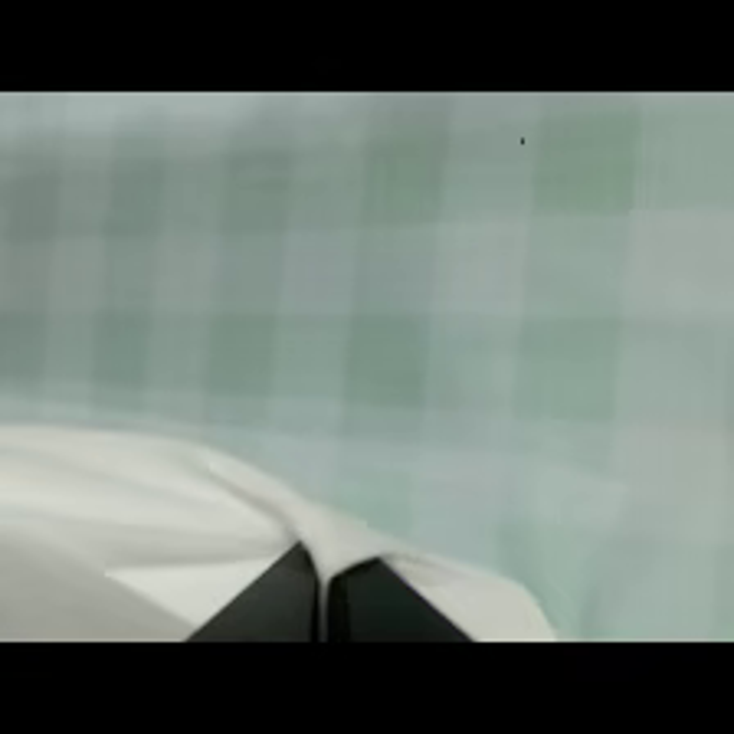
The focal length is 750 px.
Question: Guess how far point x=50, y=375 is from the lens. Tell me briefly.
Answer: Around 43.6 cm.

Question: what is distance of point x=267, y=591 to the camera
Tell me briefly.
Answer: 15.2 cm, roughly.

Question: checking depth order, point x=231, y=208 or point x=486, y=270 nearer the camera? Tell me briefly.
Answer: Point x=486, y=270, I think.

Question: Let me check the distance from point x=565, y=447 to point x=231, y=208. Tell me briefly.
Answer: Just about 20.4 cm.

